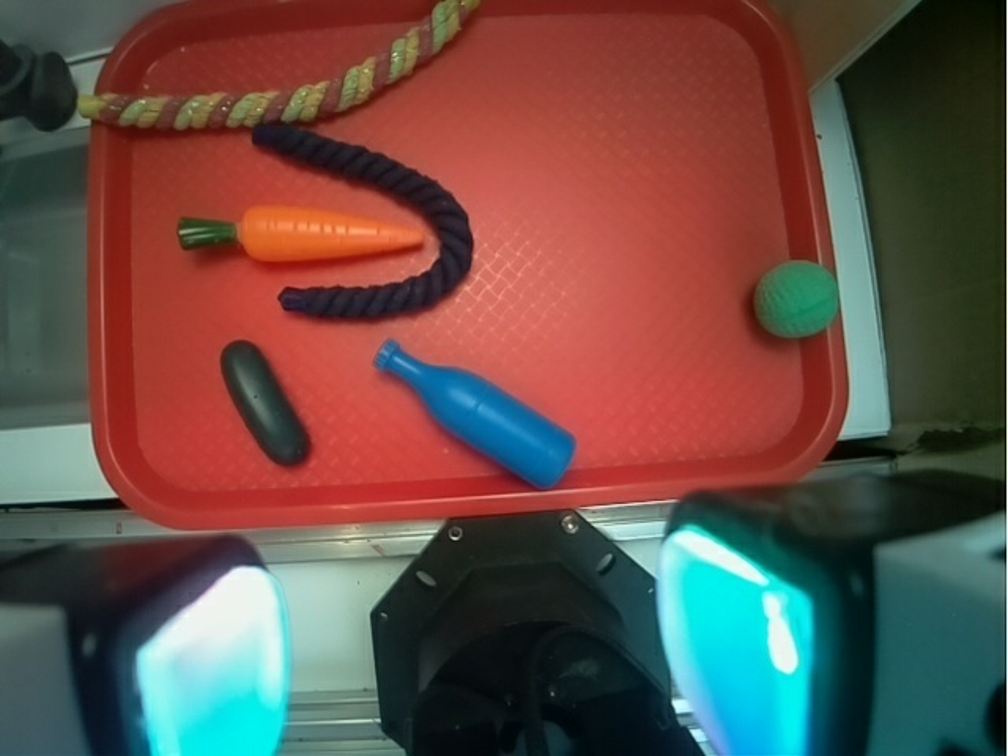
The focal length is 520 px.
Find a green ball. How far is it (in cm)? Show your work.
Pixel: (796, 298)
Endpoints: (755, 300), (838, 300)
Span in pixels = 838 - 755 = 83 px
Actual span: about 4.1 cm
Depth = focal length * actual span / span in pixels = 520 * 4.1 / 83 = 25.7 cm
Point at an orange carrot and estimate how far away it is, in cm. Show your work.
Pixel: (307, 237)
Endpoints: (178, 234), (422, 234)
Span in pixels = 422 - 178 = 244 px
Actual span: about 12.9 cm
Depth = focal length * actual span / span in pixels = 520 * 12.9 / 244 = 27.5 cm
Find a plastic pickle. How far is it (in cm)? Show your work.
Pixel: (263, 403)
Endpoints: (230, 345), (296, 465)
Span in pixels = sqrt((296 - 230)^2 + (465 - 345)^2) = 137 px
Actual span: about 7.2 cm
Depth = focal length * actual span / span in pixels = 520 * 7.2 / 137 = 27.3 cm
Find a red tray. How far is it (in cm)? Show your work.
Pixel: (630, 189)
Endpoints: (90, 287), (829, 232)
Span in pixels = sqrt((829 - 90)^2 + (287 - 232)^2) = 741 px
Actual span: about 40.6 cm
Depth = focal length * actual span / span in pixels = 520 * 40.6 / 741 = 28.5 cm
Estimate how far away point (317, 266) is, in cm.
28.5
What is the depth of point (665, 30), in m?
0.30
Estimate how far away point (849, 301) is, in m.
0.29
